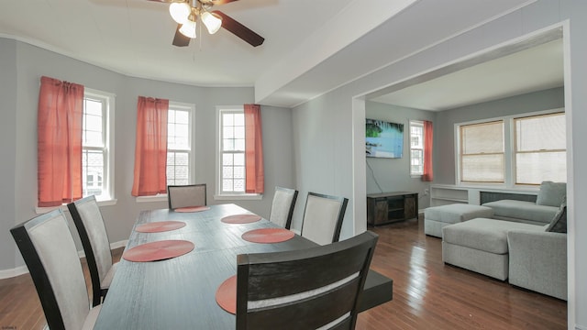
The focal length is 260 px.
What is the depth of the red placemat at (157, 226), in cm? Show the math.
Opposite edges: (135, 229), (185, 224)
Physical size ≈ 38.7 cm
Size in the image = √((185 - 135)² + (229 - 224)²) = 50 px
Depth = focal length · physical size / size in the image = 260 · 38.7 / 50 = 201.2 cm
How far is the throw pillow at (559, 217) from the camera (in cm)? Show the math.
Opposite edges: (565, 202), (564, 233)
Physical size ≈ 27.6 cm
Size in the image = √((565 - 564)² + (233 - 202)²) = 31 px
Depth = focal length · physical size / size in the image = 260 · 27.6 / 31 = 231.5 cm
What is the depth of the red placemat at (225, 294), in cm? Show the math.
Opposite edges: (232, 275), (232, 314)
Physical size ≈ 13.9 cm
Size in the image = 314 - 275 = 39 px
Depth = focal length · physical size / size in the image = 260 · 13.9 / 39 = 92.7 cm
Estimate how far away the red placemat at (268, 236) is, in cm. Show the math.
Opposite edges: (241, 235), (294, 235)
Physical size ≈ 35.5 cm
Size in the image = 294 - 241 = 53 px
Depth = focal length · physical size / size in the image = 260 · 35.5 / 53 = 174.2 cm
